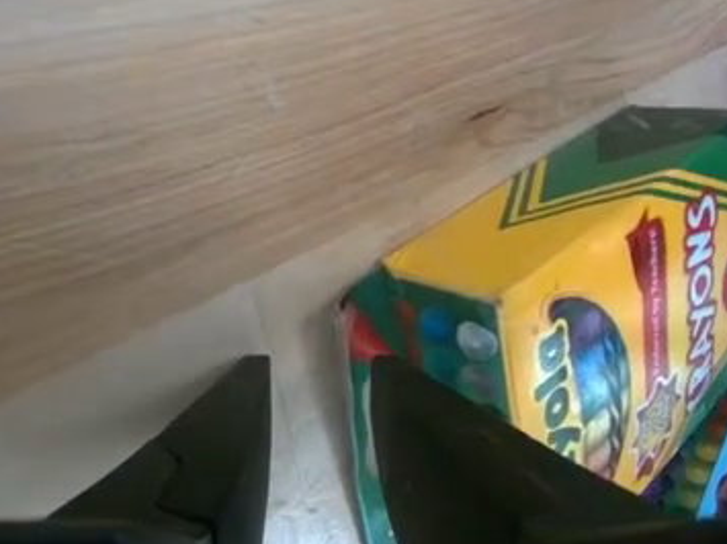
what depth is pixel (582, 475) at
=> Somewhere near 7.0 cm.
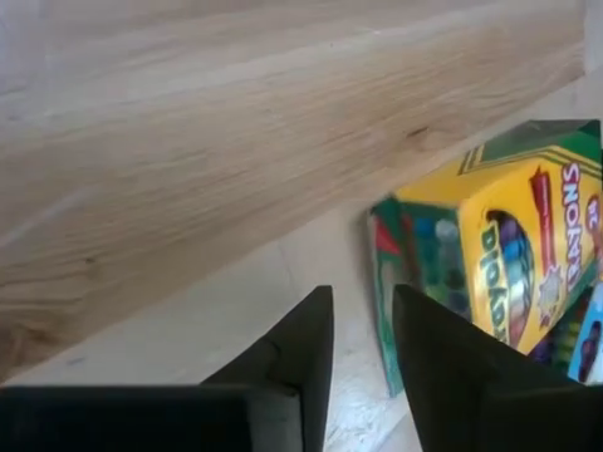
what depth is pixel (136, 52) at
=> Somewhere near 8.4 cm.
